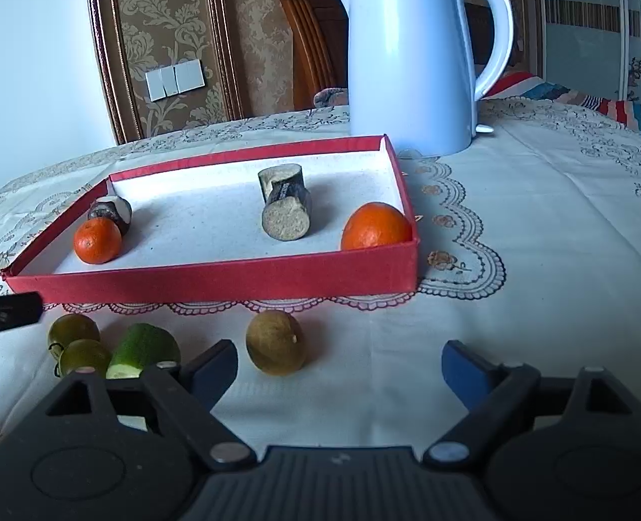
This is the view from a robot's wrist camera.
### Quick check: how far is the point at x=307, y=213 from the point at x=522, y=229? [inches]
6.2 in.

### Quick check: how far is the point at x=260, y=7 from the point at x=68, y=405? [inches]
53.1 in.

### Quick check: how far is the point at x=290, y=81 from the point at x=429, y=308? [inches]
50.0 in.

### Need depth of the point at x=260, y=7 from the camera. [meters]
1.063 m.

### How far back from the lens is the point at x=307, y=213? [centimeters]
25.2 cm.

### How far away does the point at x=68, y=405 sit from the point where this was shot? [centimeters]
6.9 cm.

